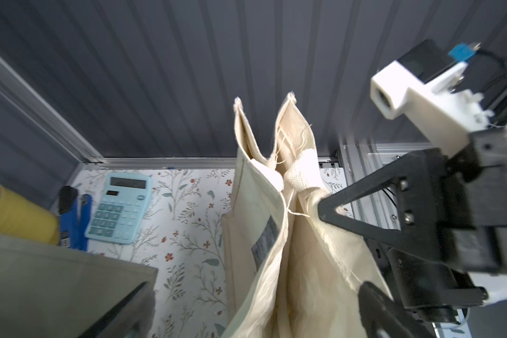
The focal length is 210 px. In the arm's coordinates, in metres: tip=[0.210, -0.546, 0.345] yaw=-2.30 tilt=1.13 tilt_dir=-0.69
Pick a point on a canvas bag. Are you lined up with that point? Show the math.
Canvas bag: pixel (326, 264)
Spot straight below the gripper: (273, 331)
Gap right in the image ≈ 0.055 m
Gap up in the image ≈ 0.036 m
Image right, in the arm's axes = (cos(yaw), sin(yaw)) = (cos(-2.30), sin(-2.30)) = (-0.666, -0.746)
Image up, in the arm's axes = (-sin(yaw), cos(yaw)) = (0.746, -0.666)
Move = gap right × image right + gap up × image up = 0.055 × (-0.666, -0.746) + 0.036 × (0.746, -0.666) = (-0.010, -0.065) m
New position = tip + move = (0.210, -0.546) + (-0.010, -0.065) = (0.200, -0.611) m
Distance to move = √((-0.010)² + (-0.065)²) = 0.066 m
Lined up (within 0.02 m)? 0.066 ≥ 0.02, so no
